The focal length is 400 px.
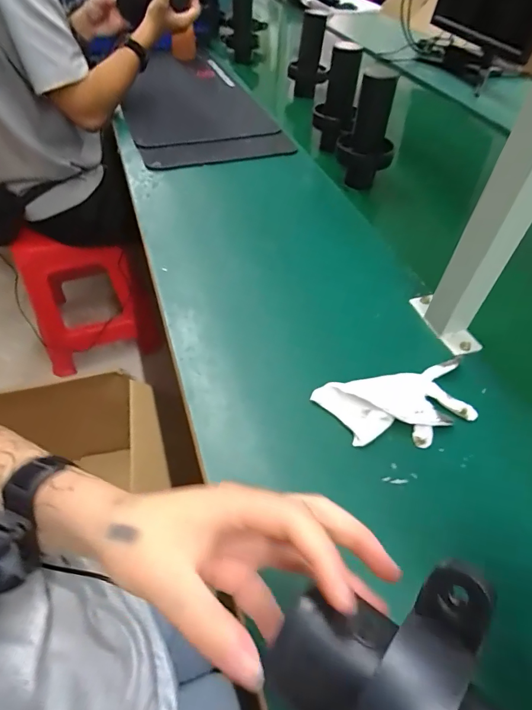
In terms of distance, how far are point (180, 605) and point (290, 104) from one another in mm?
1172

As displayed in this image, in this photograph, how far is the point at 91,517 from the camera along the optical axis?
22.3cm

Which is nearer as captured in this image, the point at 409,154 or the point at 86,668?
the point at 86,668

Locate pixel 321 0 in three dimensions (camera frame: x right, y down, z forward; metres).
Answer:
(0.236, -1.505, 1.717)

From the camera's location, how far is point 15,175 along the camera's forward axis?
885mm

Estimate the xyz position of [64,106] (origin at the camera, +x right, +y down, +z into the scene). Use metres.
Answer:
(-0.409, -0.505, 0.820)

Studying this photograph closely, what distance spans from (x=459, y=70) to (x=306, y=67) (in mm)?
544

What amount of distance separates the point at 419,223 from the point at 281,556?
1060mm

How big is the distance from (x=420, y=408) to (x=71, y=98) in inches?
34.97

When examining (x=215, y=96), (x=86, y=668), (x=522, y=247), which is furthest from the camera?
(x=215, y=96)

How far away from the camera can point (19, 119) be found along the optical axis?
2.577 ft

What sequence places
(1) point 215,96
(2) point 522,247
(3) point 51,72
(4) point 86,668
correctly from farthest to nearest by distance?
(1) point 215,96, (3) point 51,72, (2) point 522,247, (4) point 86,668

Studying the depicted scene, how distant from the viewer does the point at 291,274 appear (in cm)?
75.2

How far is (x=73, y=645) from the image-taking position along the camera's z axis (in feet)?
0.965

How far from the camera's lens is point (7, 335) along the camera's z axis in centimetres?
140.6

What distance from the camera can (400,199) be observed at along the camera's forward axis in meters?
1.145

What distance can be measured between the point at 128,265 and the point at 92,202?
174 mm

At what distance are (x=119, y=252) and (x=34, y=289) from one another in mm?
272

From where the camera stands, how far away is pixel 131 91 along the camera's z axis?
879 millimetres

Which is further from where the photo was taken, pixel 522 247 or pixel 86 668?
pixel 522 247

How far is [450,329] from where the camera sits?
479 mm

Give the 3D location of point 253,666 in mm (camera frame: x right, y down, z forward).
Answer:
(-5, 136, 177)
